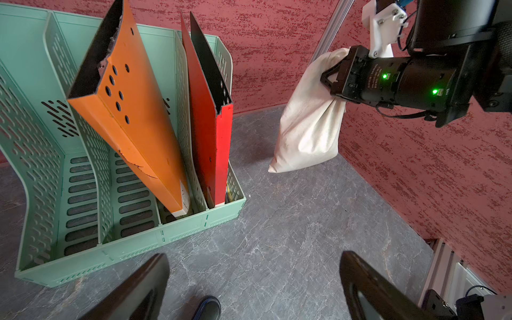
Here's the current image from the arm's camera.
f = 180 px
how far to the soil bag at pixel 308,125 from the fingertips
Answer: About 11.3 inches from the soil bag at pixel 308,125.
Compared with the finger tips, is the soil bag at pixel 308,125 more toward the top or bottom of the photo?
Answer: The soil bag at pixel 308,125 is nearer the top of the photo than the finger tips.
